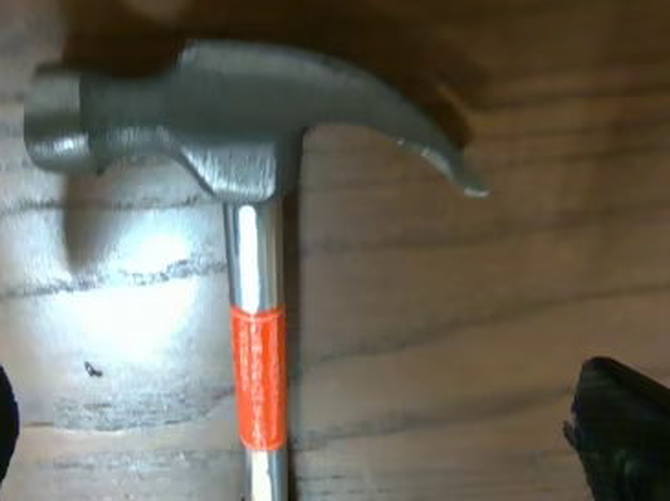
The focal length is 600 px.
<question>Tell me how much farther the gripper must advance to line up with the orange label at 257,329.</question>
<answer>0.4 inches</answer>
